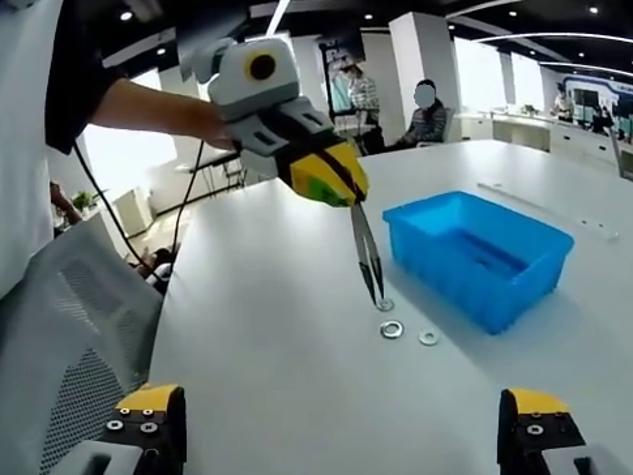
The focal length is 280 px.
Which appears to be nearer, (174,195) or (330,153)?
(330,153)

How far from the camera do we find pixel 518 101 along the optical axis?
13.337 ft

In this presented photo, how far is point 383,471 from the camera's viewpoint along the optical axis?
0.105 metres

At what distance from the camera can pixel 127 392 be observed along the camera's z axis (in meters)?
0.188

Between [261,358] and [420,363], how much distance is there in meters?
0.123

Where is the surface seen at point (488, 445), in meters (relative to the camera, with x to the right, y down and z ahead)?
(0.094, 0.114, 0.098)

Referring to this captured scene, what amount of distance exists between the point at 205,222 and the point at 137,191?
3995mm

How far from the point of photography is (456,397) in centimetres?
13.5

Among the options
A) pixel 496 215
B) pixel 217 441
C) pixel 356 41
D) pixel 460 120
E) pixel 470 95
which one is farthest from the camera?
pixel 470 95

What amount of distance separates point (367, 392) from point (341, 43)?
6.949 feet

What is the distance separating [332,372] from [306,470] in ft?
0.247

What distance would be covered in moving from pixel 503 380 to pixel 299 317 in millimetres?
176

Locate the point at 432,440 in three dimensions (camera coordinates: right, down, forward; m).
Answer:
(0.063, 0.113, 0.114)

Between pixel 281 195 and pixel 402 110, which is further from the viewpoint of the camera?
pixel 402 110

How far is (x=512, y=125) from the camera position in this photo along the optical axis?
2.387 m

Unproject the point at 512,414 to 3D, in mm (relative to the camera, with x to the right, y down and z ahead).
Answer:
(72, 64, 67)

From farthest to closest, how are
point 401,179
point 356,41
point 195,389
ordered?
point 356,41
point 401,179
point 195,389

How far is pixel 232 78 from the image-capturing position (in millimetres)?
187

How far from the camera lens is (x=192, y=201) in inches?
166.25

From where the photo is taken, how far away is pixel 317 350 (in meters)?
0.201

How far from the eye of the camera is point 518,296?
15.2 centimetres

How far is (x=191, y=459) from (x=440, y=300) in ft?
0.773

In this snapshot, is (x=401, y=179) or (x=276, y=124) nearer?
(x=276, y=124)
